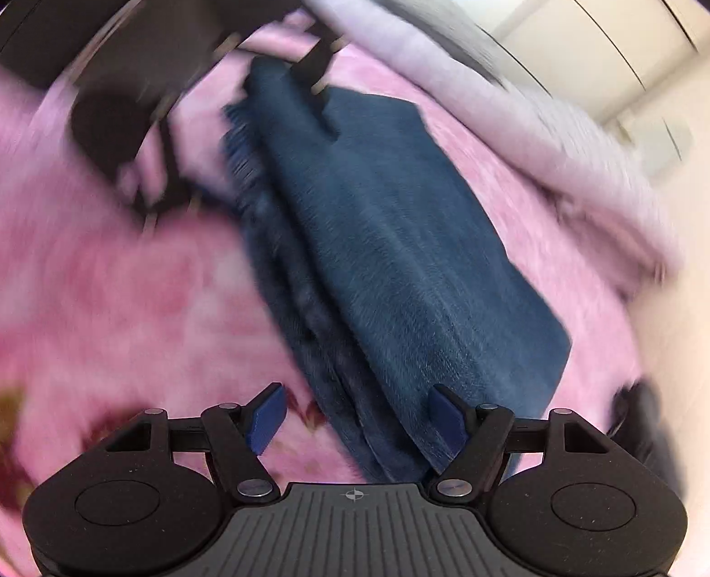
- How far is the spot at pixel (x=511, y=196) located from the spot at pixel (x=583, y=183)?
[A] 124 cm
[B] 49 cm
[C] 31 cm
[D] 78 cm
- [C]
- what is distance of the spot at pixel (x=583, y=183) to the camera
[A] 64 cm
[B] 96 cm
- [A]
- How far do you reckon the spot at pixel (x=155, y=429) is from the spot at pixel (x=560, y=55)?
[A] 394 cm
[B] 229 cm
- [B]
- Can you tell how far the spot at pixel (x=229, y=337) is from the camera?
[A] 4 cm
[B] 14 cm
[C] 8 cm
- [B]
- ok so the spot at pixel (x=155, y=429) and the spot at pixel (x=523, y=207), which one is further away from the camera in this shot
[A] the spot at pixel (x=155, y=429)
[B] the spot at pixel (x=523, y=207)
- [B]
